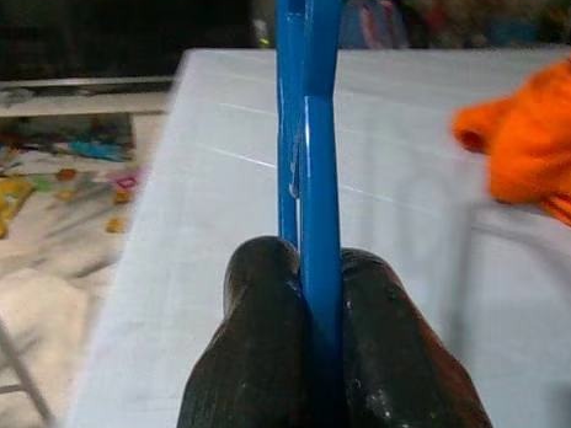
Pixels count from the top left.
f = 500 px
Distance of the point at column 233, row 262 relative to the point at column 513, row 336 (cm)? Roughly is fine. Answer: Approximately 20cm.
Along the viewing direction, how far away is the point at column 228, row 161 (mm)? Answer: Approximately 419mm.
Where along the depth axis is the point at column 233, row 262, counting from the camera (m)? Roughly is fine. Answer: Approximately 0.09m.
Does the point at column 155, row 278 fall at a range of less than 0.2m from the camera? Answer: No.
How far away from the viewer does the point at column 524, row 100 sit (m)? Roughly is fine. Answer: Approximately 0.35m.
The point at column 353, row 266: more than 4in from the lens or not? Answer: No.
